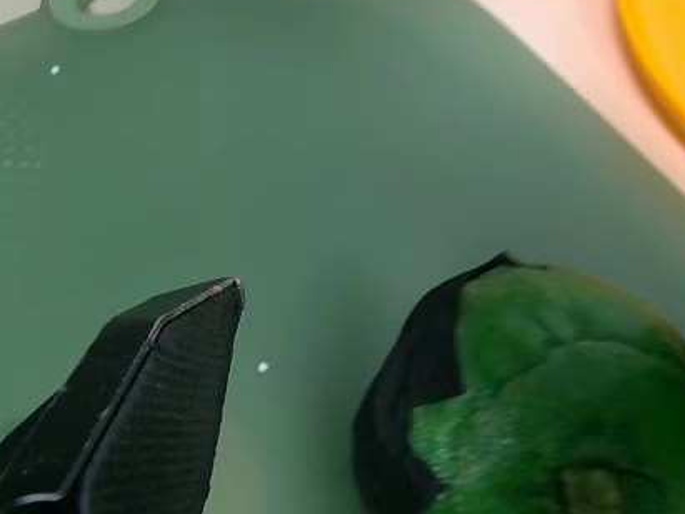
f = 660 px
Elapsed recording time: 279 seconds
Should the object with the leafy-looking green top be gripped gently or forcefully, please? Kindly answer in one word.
Gently
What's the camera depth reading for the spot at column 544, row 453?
8.8cm
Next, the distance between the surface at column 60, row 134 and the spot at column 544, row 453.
16.1cm
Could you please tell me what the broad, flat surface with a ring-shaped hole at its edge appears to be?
A cutting board or mat
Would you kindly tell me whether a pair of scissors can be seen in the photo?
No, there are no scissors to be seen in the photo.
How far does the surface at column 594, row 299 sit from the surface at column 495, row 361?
1.9cm
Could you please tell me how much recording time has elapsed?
The elapsed recording time is 279 seconds.
